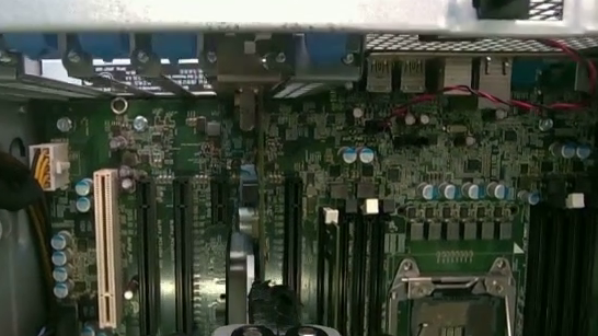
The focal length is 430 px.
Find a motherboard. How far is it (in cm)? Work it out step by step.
Pixel: (381, 199)
Edge pixels: (51, 204), (529, 222)
Size in the image = sqrt((529 - 51)**2 + (222 - 204)**2) = 478 px
Actual size ~ 27.4 cm
Distance = focal length * actual size / size in the image = 430 * 27.4 / 478 = 24.6 cm
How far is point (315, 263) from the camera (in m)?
0.25
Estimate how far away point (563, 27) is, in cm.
9.1
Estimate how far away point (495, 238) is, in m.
0.25
